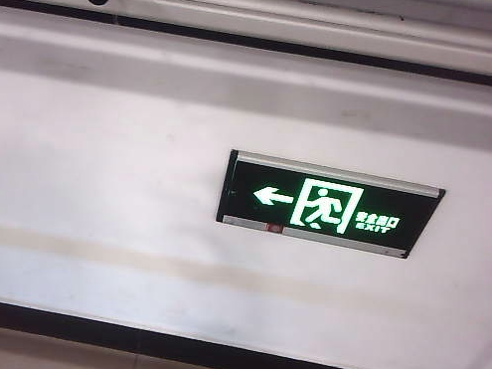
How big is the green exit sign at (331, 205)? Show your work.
Actual size ≈ 36.9 cm
Edge pixels: (223, 184), (425, 224)
Size in the image = sqrt((425 - 223)^2 + (224 - 184)^2) = 206 px
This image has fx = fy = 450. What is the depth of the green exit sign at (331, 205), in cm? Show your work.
Distance from the camera = focal length * actual size / size in the image = 450 * 36.9 / 206 = 80.6 cm
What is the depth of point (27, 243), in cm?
101.2
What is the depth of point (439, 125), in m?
0.708
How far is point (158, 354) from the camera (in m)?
1.191
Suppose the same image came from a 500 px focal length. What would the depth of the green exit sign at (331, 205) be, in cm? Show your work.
Distance from the camera = focal length * actual size / size in the image = 500 * 36.9 / 206 = 89.6 cm
